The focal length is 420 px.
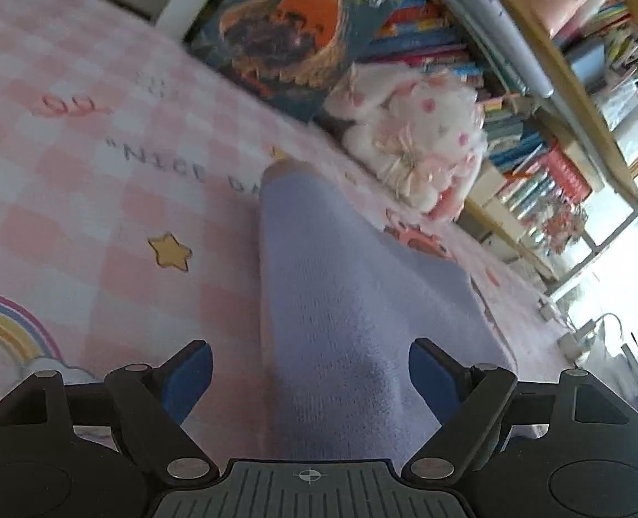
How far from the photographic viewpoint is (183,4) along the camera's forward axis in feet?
1.273

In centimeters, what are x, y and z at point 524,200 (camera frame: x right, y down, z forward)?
(39.7, -11.0, 73.1)

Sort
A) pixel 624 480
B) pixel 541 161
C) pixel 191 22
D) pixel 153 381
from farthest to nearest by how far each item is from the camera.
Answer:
pixel 541 161, pixel 191 22, pixel 153 381, pixel 624 480

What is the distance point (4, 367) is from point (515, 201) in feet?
2.616

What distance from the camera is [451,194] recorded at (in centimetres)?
54.1

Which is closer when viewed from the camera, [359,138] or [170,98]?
[170,98]

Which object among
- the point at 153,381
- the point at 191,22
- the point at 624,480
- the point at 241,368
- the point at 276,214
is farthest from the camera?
the point at 191,22

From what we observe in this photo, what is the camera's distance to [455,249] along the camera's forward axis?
1.843 feet

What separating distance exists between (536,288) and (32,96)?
0.964 m

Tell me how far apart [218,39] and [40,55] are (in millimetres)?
219

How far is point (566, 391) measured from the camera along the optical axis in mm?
80

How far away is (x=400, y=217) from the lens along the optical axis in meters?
0.494

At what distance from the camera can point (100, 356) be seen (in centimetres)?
14.2

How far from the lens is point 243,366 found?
0.625 ft

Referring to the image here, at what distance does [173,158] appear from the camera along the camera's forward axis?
26.2 cm

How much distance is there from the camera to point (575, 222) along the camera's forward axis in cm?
78.3

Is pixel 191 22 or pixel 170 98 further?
pixel 191 22

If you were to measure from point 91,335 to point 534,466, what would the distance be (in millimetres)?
154

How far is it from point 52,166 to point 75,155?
0.78 inches

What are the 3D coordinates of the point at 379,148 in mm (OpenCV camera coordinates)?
(75, -136, 498)

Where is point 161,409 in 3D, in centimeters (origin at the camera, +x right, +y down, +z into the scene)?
(-3.1, 3.0, 7.6)

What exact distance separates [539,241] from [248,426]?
2.675 feet
